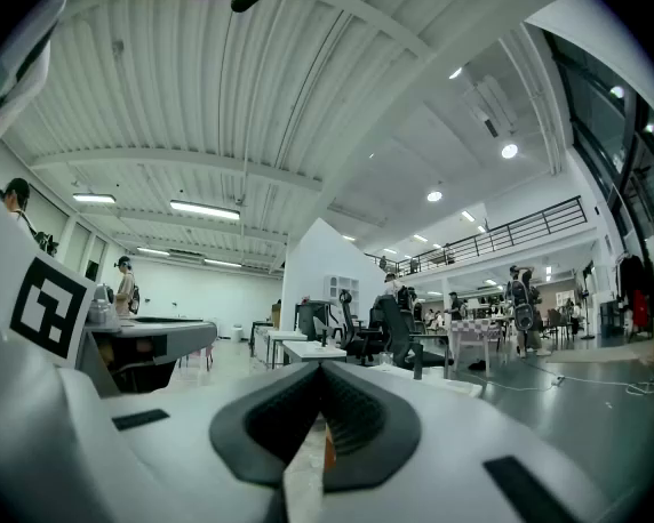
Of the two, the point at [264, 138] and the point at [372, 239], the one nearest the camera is the point at [264, 138].
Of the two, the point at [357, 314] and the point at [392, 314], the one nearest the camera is the point at [392, 314].
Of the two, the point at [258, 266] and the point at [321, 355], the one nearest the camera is the point at [321, 355].
